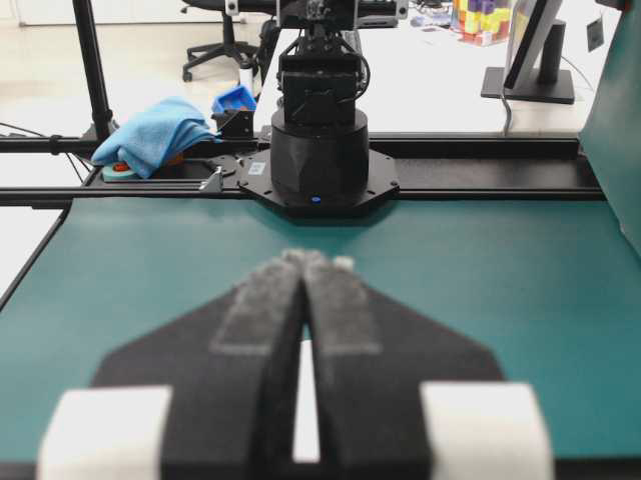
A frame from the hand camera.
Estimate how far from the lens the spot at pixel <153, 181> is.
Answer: Somewhere near 86.2 centimeters.
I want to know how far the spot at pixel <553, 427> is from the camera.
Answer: 50.7 centimeters, roughly.
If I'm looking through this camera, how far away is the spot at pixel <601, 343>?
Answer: The depth is 59.8 centimeters.
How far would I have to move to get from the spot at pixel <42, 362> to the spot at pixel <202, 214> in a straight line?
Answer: I'd say 29.5 centimeters.
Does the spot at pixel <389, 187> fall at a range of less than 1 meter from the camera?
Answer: yes
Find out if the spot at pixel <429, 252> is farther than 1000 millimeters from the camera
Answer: no
